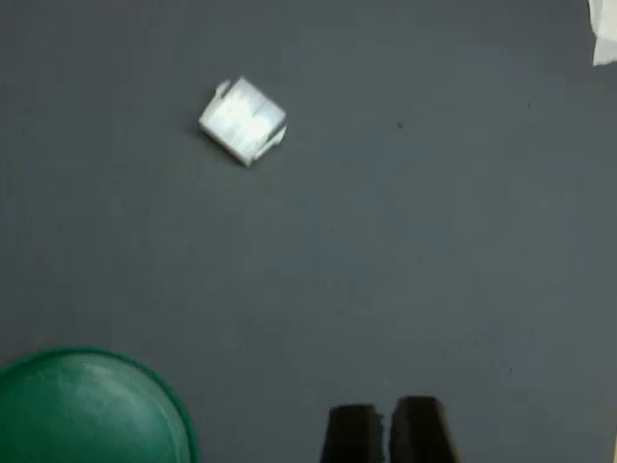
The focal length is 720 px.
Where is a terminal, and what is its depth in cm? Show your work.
Pixel: (244, 120)
Edges: (214, 95), (274, 146)
Apparent span = √((274 - 214)² + (146 - 95)²) = 79 px
Actual span ≈ 3.1 cm
Distance = focal length · actual span / apparent span = 720 · 3.1 / 79 = 28.3 cm
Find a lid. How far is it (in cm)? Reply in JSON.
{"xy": [81, 410], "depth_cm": 25.3}
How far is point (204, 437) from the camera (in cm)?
26.1
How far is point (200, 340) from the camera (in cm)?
26.8
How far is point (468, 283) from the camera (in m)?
0.290
